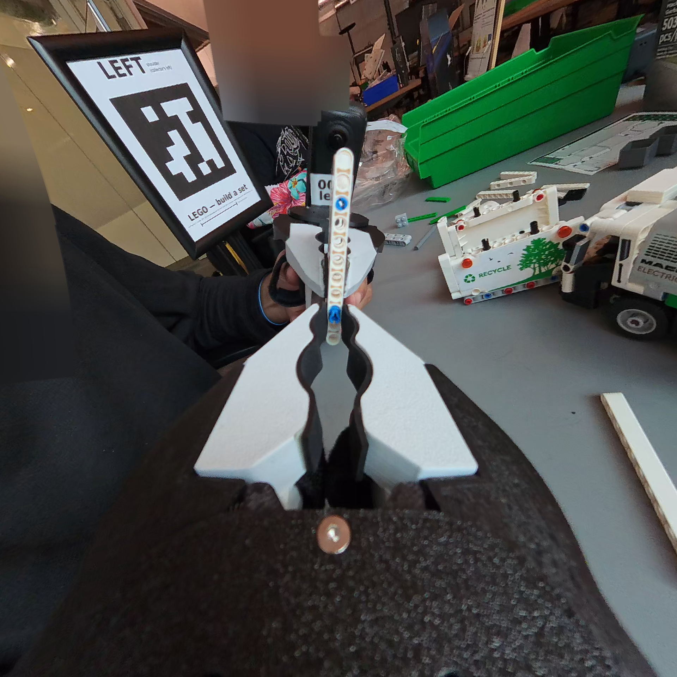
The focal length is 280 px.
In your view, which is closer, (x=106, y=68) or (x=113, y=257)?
(x=113, y=257)

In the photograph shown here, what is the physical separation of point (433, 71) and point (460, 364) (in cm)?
145.9

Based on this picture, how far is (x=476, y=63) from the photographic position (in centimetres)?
97.2

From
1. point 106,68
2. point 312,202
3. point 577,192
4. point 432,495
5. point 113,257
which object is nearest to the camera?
point 432,495

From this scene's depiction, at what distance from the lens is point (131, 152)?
44.2cm

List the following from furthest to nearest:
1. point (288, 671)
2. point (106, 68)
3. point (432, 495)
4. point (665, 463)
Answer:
point (106, 68) → point (665, 463) → point (432, 495) → point (288, 671)

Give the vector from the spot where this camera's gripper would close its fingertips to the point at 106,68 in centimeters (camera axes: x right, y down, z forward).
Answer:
(-33.7, -37.7, 26.1)

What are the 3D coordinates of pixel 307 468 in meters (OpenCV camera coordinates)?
(-0.008, 0.035, 0.076)

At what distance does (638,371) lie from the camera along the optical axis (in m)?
0.166

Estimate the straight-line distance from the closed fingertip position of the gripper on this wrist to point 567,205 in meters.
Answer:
0.325

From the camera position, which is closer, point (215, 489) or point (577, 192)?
point (215, 489)

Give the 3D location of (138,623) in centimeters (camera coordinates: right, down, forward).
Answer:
(-2.8, 4.0, 4.0)

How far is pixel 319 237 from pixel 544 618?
0.696ft

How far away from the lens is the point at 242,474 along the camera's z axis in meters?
0.063

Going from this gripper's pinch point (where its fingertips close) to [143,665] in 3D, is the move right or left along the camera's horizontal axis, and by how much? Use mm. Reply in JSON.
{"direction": "left", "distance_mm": 25}

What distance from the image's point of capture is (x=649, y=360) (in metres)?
0.168

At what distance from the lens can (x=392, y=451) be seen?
0.221ft

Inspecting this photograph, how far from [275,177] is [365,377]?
4.557ft

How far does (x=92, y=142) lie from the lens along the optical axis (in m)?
1.876

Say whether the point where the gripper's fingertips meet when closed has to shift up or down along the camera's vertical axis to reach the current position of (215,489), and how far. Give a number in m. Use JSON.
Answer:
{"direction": "down", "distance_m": 0.047}

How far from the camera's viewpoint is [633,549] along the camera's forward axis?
0.390 feet

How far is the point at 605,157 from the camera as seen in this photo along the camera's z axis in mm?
346

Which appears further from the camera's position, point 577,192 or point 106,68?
point 106,68

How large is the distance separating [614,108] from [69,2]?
140.67 inches

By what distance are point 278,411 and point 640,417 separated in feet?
0.627

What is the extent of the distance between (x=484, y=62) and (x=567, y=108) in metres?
0.718

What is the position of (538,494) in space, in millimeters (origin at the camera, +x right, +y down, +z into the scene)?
(42, 32, 59)
